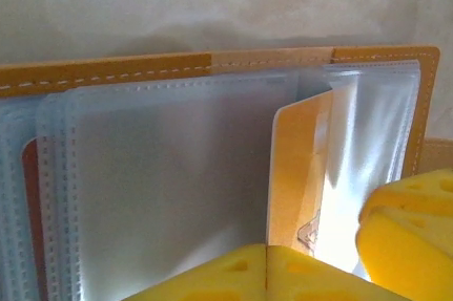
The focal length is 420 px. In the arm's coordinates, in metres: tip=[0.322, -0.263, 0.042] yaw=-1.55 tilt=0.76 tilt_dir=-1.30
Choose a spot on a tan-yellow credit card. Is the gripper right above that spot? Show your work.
Tan-yellow credit card: at (300, 155)
Going straight down, the gripper lands at: (216, 232)
Gap right in the image ≈ 0.024 m
Gap up in the image ≈ 0.016 m
Image right, in the arm's axes = (cos(yaw), sin(yaw)) = (cos(-1.55), sin(-1.55)) = (0.021, -1.000)
Image up, in the arm's axes = (-sin(yaw), cos(yaw)) = (1.000, 0.021)
Move = gap right × image right + gap up × image up = 0.024 × (0.021, -1.000) + 0.016 × (1.000, 0.021) = (0.017, -0.024) m
Target = tip + move = (0.322, -0.263) + (0.017, -0.024) = (0.339, -0.287) m
Distance to move = √(0.017² + (-0.024)²) = 0.029 m
Lined up (within 0.02 m)? 0.029 ≥ 0.02, so no
